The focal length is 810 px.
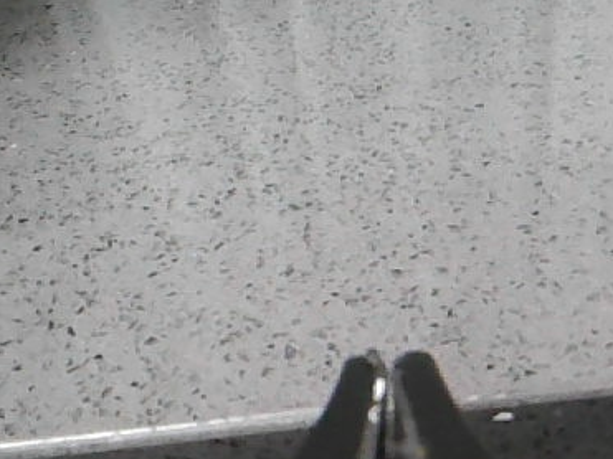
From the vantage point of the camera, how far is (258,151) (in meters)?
0.243

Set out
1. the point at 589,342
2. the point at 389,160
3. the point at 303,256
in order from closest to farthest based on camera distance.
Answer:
the point at 589,342
the point at 303,256
the point at 389,160

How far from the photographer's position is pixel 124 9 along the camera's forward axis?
0.330m

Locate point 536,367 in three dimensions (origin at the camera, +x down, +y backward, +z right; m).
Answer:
(0.029, -0.167, 0.048)

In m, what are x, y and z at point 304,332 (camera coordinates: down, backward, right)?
(0.023, -0.183, 0.000)

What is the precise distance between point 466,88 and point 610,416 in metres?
0.127

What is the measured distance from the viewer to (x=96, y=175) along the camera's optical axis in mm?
241

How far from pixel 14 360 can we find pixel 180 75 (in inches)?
5.01

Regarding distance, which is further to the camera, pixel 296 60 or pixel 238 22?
pixel 238 22

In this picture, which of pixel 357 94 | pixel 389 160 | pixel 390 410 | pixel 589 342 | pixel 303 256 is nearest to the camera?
pixel 390 410

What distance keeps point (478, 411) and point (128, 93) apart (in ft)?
0.557

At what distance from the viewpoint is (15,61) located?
11.96 inches

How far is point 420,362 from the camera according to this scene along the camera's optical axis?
0.109m

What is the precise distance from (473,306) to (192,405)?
65 mm

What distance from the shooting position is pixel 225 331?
0.614ft

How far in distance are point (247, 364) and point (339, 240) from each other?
0.043 m

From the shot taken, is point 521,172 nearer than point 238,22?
Yes

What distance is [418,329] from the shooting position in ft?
0.589

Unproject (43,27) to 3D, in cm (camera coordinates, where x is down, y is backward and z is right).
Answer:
(-7.9, -32.3, -10.1)

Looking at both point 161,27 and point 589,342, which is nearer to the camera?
point 589,342

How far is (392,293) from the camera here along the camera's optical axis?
18.9 cm

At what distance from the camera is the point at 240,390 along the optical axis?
17.3 centimetres

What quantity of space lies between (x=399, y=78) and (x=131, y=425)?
0.482 feet
